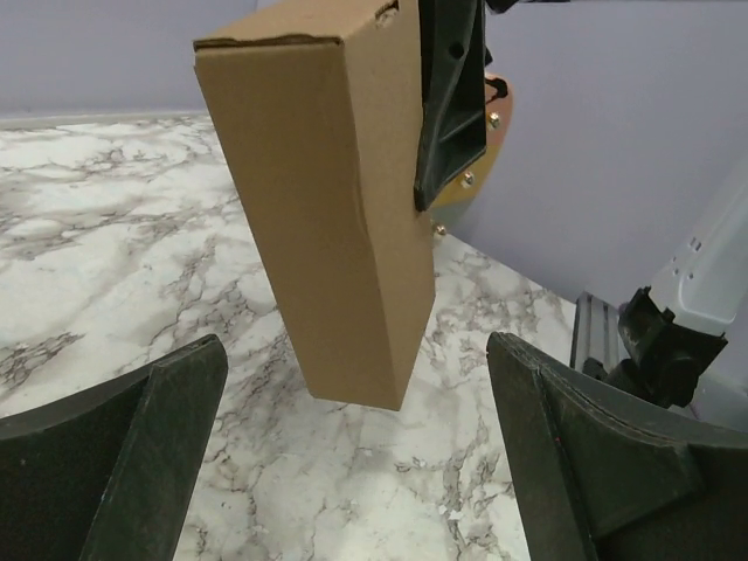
In which lateral direction, left or right, does the box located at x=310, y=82 sit relative to the gripper?
Left

Would the box remain out ahead of the end effector after it moves 7 cm forward? (Y/N)
N

